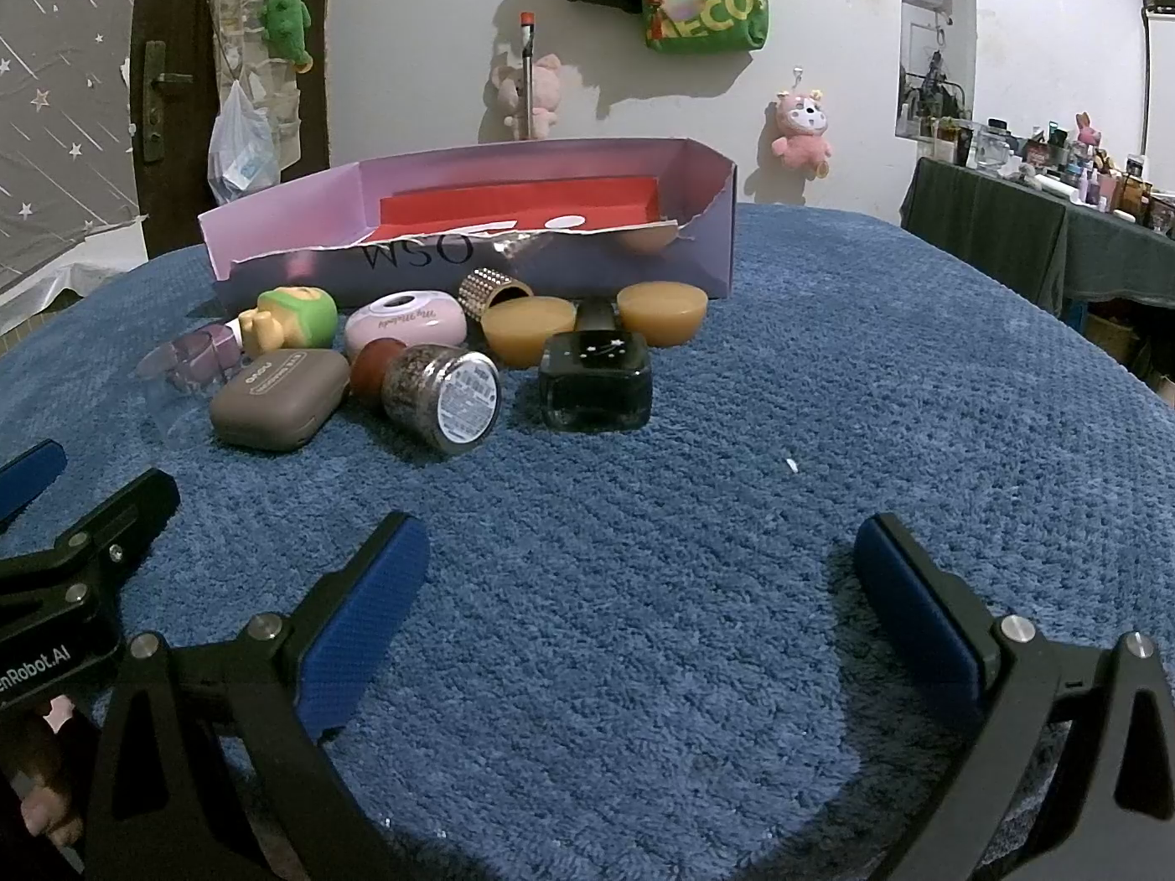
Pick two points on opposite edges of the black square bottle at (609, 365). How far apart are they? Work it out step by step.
True size ≈ 3.3 cm
Opposite edges: (539, 365), (650, 365)
Size in pixels = 650 - 539 = 111 px
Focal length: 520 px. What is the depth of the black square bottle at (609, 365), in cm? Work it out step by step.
Distance from the camera = focal length × true size / size in pixels = 520 × 3.3 / 111 = 15.5 cm
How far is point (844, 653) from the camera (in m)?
0.086
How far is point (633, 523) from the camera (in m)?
0.121
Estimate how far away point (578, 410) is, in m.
0.152
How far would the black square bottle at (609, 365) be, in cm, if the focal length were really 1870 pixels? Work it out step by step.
Distance from the camera = focal length × true size / size in pixels = 1870 × 3.3 / 111 = 55.6 cm
